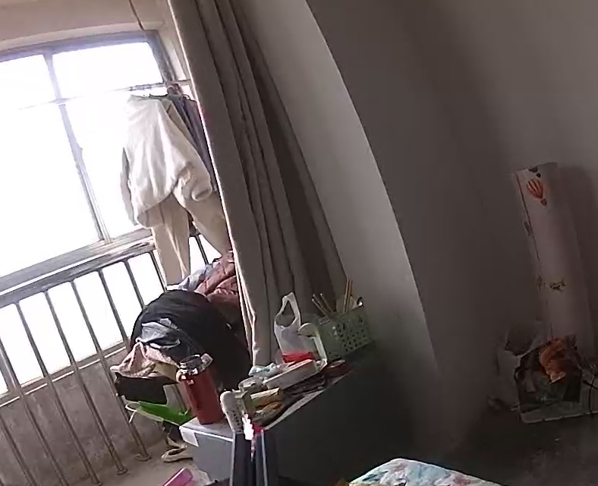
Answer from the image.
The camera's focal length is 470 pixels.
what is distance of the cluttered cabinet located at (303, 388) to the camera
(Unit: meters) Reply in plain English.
Close to 1.24 metres.
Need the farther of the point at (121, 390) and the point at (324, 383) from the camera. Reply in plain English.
The point at (121, 390) lies farther out.
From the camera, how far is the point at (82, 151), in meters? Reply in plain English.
Its depth is about 2.39 metres.
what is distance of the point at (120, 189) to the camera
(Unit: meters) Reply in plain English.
I'd say 2.19 metres.
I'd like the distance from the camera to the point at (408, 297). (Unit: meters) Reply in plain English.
The camera is 1.43 metres from the point at (408, 297).
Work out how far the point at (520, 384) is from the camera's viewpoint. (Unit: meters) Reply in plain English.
Approximately 1.32 metres.
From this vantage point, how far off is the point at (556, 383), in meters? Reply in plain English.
Around 1.21 metres.
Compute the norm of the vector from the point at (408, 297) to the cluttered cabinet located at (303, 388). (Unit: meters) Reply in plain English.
0.45 metres
